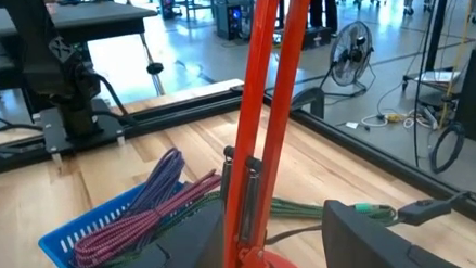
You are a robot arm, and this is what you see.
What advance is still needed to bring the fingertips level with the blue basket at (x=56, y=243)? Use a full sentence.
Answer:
Along where the gripper points, the separation between its tips and the blue basket at (x=56, y=243) is 20.2 cm.
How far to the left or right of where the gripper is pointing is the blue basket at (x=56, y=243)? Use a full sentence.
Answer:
The sideways correction needed to align the end effector with the blue basket at (x=56, y=243) is 19.8 cm to the left.
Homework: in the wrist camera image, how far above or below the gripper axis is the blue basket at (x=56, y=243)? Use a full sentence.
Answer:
Relative to where the jaws point in the wrist view, the blue basket at (x=56, y=243) is 15.1 cm down.
